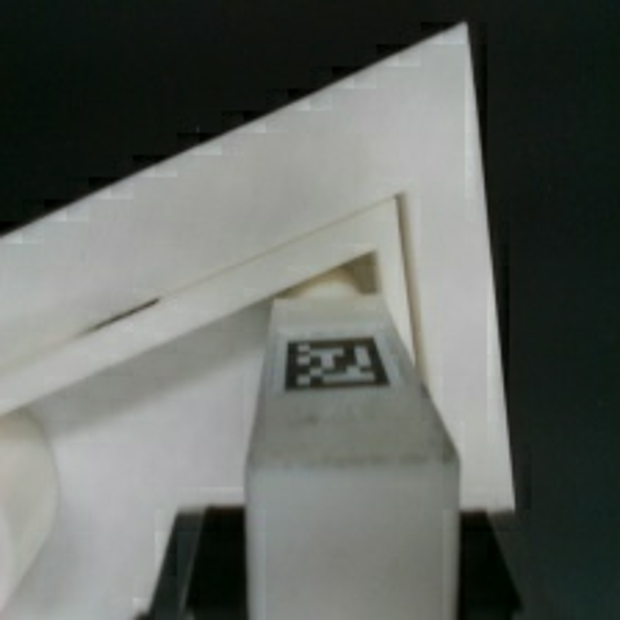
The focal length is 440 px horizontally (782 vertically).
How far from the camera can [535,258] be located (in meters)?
0.148

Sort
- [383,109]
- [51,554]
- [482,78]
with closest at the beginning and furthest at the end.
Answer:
[383,109] → [482,78] → [51,554]

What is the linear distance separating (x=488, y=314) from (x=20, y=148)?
0.153 metres

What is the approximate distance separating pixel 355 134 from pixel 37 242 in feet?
0.293

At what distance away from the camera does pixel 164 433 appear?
155 millimetres

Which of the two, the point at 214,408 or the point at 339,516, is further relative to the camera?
the point at 214,408

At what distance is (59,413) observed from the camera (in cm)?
15.5

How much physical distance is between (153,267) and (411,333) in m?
0.074

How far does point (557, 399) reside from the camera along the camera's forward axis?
0.153 metres

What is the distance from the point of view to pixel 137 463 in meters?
0.157

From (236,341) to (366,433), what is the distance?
9.2 centimetres

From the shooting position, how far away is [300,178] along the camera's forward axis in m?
0.119

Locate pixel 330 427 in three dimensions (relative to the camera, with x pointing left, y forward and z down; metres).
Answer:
(-0.002, 0.066, 0.010)

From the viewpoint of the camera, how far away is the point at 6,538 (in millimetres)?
131

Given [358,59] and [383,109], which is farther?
[358,59]

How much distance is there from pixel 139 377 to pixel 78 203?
0.143 ft

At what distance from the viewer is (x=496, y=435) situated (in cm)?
12.7

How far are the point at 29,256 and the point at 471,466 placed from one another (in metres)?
0.130

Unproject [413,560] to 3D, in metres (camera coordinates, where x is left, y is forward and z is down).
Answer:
(-0.014, 0.061, 0.020)

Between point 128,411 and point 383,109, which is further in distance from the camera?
point 128,411

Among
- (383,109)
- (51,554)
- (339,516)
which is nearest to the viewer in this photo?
(339,516)

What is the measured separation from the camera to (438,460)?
60 mm

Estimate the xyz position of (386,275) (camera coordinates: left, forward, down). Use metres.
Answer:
(-0.020, 0.122, -0.005)
